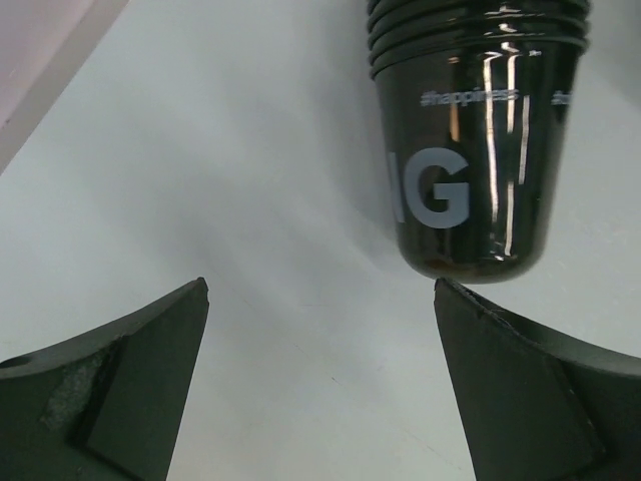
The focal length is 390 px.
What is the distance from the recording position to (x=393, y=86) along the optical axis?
0.516ft

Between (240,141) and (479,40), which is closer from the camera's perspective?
(479,40)

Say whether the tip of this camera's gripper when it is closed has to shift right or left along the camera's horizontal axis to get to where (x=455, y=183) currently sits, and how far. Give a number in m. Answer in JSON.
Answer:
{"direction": "right", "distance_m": 0.053}

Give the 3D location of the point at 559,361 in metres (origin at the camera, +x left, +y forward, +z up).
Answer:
(-0.044, 0.073, -0.022)

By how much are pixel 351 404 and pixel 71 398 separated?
18.6 centimetres

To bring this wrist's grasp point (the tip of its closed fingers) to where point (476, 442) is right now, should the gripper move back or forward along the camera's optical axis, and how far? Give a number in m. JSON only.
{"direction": "back", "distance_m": 0.039}

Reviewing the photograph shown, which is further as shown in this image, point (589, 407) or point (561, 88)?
point (561, 88)

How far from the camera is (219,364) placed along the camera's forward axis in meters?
0.24

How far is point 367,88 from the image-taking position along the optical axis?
22.0 cm

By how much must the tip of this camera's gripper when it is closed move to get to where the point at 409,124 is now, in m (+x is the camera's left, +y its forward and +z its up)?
(-0.036, 0.005, 0.065)

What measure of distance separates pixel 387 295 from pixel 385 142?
91 mm

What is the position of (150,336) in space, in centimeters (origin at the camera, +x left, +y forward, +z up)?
(4.5, 10.1, -2.4)

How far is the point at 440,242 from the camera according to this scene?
162 millimetres

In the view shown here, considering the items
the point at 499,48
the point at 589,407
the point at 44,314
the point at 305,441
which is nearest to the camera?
the point at 589,407

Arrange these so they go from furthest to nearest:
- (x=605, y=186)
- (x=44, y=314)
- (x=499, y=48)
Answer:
(x=44, y=314), (x=605, y=186), (x=499, y=48)

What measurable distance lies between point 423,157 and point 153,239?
176mm

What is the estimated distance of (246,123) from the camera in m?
0.23

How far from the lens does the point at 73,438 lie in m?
0.07

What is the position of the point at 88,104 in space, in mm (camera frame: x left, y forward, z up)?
(151, 248, 89)

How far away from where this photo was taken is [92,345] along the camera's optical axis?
3.39 inches

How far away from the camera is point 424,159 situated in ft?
0.51

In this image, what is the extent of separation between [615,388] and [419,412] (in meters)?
0.19

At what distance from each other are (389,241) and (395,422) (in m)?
0.11

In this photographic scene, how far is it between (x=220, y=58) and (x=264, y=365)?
0.19 m

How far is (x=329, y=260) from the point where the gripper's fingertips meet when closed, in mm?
80

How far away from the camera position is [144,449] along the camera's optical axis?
0.10 meters
